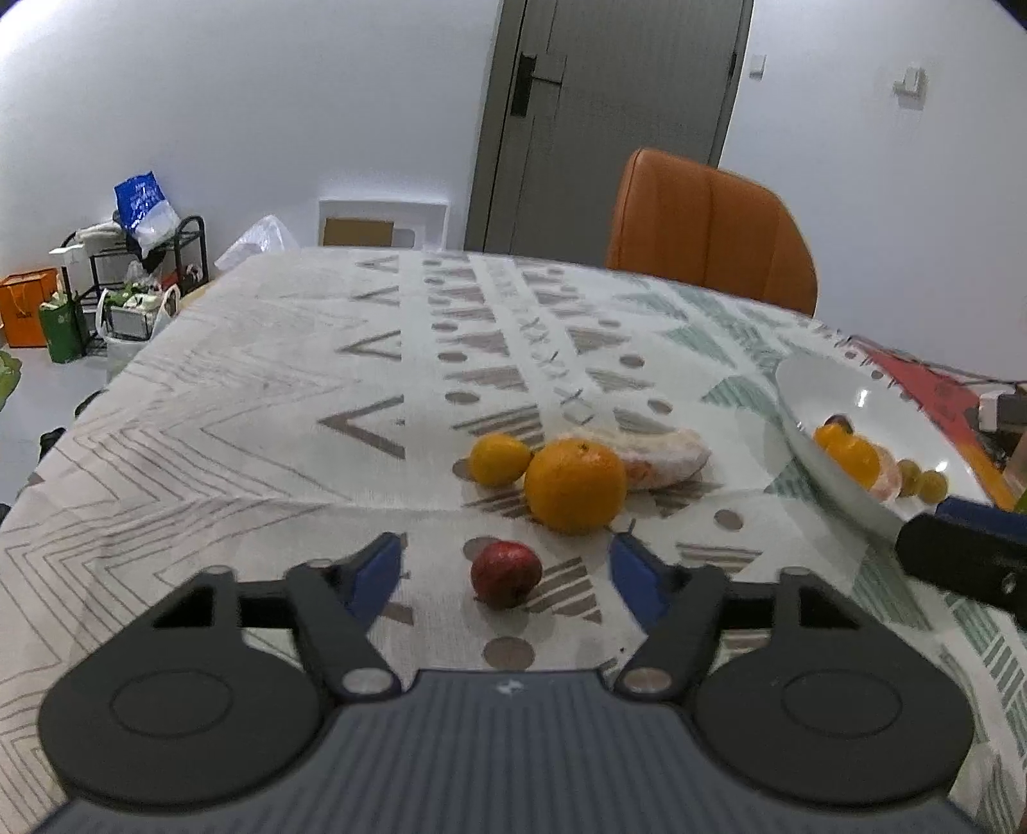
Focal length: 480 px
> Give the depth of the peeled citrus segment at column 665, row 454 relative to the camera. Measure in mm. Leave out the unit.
225
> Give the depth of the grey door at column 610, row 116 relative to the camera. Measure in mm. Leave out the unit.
1372
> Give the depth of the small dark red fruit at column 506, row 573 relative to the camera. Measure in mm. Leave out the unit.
159
